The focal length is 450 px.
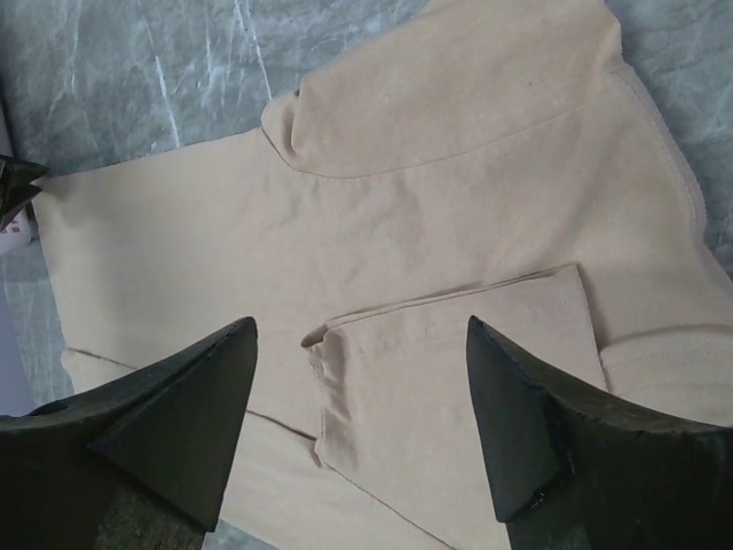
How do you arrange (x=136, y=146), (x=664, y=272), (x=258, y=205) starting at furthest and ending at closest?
(x=136, y=146) > (x=258, y=205) > (x=664, y=272)

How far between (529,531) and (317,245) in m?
0.228

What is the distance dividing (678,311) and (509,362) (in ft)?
0.442

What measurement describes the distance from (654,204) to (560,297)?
0.057 metres

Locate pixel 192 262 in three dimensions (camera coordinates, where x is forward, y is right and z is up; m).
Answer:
(0.374, -0.152, 0.008)

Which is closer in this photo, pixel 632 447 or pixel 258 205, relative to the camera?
pixel 632 447

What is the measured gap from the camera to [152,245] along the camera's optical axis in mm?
403

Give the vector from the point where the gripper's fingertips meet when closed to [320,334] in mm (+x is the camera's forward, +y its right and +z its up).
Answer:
(146, -31, -22)

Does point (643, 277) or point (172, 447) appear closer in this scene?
point (172, 447)

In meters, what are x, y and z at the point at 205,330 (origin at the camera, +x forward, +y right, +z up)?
(0.382, -0.145, -0.049)

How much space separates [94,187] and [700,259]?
19.34 inches

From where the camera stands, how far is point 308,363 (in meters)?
0.322

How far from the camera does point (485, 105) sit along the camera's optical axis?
0.211 meters

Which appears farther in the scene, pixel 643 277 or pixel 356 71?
pixel 356 71

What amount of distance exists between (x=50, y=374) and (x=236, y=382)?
2.066ft

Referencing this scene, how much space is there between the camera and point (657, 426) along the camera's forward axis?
6.0 cm

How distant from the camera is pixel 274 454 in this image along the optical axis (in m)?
0.364

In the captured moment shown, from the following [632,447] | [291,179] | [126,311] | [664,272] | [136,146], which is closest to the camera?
[632,447]

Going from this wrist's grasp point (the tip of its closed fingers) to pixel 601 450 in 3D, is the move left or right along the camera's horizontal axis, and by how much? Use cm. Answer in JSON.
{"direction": "right", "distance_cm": 3.4}

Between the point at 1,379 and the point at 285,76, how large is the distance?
2.238 ft

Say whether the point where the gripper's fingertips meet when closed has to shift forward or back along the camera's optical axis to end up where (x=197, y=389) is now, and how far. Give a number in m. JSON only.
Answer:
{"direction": "back", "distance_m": 0.050}

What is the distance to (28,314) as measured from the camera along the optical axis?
0.605 meters

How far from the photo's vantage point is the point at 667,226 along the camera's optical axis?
0.613 feet

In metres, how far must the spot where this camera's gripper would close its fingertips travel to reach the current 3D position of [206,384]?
0.057

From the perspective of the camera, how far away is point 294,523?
0.368 meters

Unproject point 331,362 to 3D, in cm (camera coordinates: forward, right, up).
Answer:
(29.5, -2.9, -5.9)

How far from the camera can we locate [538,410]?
80 mm
